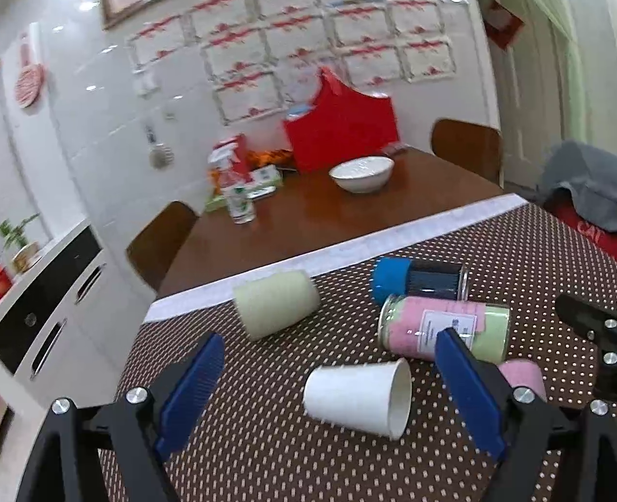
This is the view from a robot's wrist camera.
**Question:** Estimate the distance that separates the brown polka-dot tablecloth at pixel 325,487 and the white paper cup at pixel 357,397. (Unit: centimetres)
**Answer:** 9.9

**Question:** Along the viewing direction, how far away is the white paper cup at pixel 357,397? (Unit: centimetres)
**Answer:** 23.1

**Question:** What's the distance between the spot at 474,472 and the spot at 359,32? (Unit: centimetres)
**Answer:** 139.6

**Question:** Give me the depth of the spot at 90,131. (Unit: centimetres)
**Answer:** 104.9

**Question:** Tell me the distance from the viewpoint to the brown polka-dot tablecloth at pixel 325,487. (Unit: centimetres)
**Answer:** 21.3

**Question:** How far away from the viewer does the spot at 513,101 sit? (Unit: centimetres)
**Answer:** 166.8

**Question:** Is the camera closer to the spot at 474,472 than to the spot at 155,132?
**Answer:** yes

